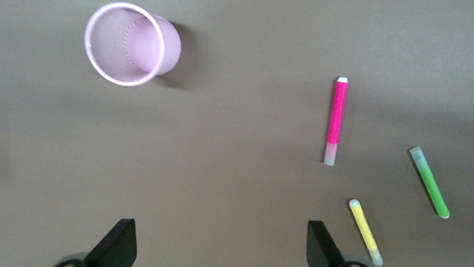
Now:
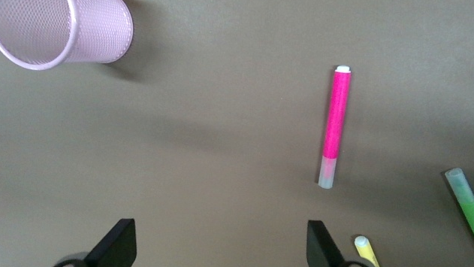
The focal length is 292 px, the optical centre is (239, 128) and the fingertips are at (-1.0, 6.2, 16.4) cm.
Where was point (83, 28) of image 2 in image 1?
[164, 55]
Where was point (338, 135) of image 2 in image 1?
[339, 127]
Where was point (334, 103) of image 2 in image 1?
[336, 104]
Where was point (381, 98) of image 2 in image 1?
[368, 99]
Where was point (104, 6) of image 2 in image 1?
[168, 33]
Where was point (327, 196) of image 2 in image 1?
[330, 171]
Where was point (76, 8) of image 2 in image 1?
[163, 41]
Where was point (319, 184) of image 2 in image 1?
[324, 162]
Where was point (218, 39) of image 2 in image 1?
[249, 56]
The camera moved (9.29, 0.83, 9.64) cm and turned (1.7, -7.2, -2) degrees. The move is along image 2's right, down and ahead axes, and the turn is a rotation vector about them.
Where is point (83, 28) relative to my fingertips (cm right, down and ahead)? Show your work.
Same point in image 1: (164, 55)
Lens distortion: small
With the camera's turn undone = (164, 55) rotated by (-1.7, 7.2, 2) degrees = (205, 64)
Shift in x = 205 − 83 = 122 px
Pixels from centre = 205 − 239 = -34 px
Depth = (focal length × move right − pixels from centre × move ahead) / shift = (292 × 9.29 − (-34) × 9.64) / 122 = (2712.68 − (-327.76)) / 122 = 3040.44 / 122 = 24.9 cm
Right of the camera ≈ -13.5 cm
Down from the camera ≈ -8.5 cm
Offset = (right, down, depth) − fingertips = (-13.5, -8.5, 24.9) − (-1.0, 6.2, 16.4) = (-12.5, -14.7, 8.5) cm
Would closing now pinch that exact spot? no
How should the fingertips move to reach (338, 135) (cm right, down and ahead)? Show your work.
Same point in image 1: (339, 127)
Lens distortion: small
With the camera's turn undone = (339, 127) rotated by (-1.7, 7.2, 2) degrees = (382, 140)
Shift in x = 382 − 338 = 44 px
Pixels from centre = 382 − 239 = 143 px
Depth = (focal length × move right − pixels from centre × move ahead) / shift = (292 × 9.29 − 143 × 9.64) / 44 = (2712.68 − 1378.52) / 44 = 1334.16 / 44 = 30.3 cm
Right of the camera = (x − centre x) × depth / focal length = (338 − 239) × 30.3 / 292 = 10.3 cm
Down from the camera = (y − centre y) × depth / focal length = (135 − 128) × 30.3 / 292 = 0.7 cm
Offset = (right, down, depth) − fingertips = (10.3, 0.7, 30.3) − (-1.0, 6.2, 16.4) = (11.3, -5.5, 13.9) cm
Would closing now pinch that exact spot? no
